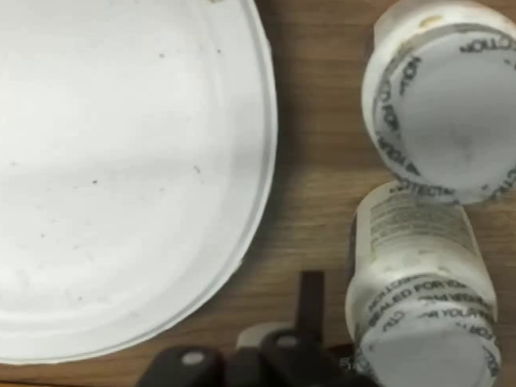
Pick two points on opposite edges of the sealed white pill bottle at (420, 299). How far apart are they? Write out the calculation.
Actual span ≈ 4.3 cm
Edge pixels: (345, 315), (492, 284)
Span in the image = √((492 − 345)² + (315 − 284)²) = 150 px
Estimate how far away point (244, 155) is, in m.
0.21
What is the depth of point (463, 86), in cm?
12.6
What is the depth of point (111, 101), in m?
0.22
